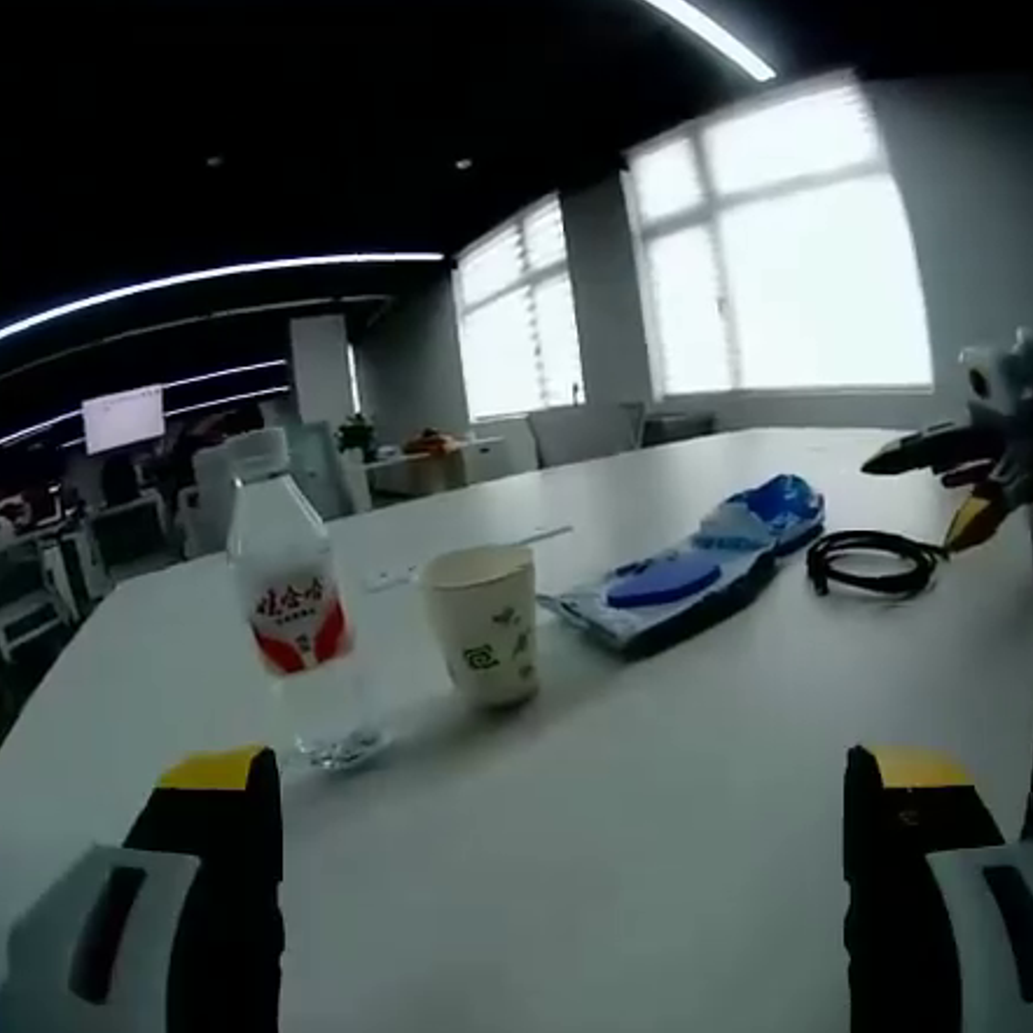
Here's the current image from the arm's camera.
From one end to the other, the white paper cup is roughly 9.1 centimetres.
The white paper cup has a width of 5.3 centimetres.
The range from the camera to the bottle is 18.5 centimetres.
